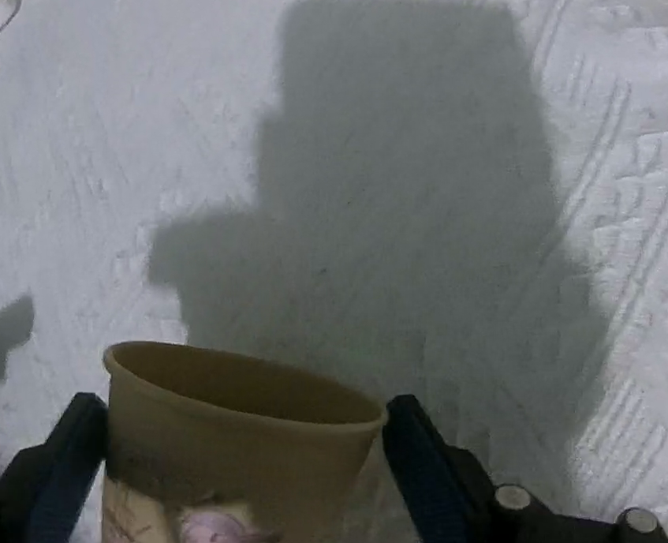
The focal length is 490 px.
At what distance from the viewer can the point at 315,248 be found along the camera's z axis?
16.3 centimetres

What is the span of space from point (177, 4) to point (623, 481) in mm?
289

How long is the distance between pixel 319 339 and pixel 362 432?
6.0cm

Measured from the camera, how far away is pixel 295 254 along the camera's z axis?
0.540 ft

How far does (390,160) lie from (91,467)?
130mm

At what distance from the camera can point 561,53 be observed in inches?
5.77

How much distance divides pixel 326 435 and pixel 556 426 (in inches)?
2.94

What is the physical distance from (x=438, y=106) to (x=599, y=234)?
6.9cm

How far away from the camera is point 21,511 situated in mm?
62

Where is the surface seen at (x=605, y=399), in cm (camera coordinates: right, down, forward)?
(7.9, 3.5, 11.9)

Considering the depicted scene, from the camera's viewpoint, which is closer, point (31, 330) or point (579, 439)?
point (579, 439)

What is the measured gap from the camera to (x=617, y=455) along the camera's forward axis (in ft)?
0.372

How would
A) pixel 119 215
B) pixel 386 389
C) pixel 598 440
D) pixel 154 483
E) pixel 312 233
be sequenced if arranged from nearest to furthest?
pixel 154 483, pixel 598 440, pixel 386 389, pixel 312 233, pixel 119 215

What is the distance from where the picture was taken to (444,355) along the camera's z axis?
0.140 meters

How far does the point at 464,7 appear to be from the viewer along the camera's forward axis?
0.164 m

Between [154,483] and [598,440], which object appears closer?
[154,483]

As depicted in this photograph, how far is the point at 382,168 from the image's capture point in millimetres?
161

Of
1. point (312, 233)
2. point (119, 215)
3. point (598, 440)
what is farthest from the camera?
point (119, 215)

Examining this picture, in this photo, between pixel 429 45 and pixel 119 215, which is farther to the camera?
pixel 119 215

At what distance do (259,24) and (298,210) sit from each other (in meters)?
0.099

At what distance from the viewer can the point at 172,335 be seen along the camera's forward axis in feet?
0.572

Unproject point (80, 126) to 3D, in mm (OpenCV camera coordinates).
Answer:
(-135, -81, 229)

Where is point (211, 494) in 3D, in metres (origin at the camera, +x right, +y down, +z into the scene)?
(-0.022, 0.043, 0.084)
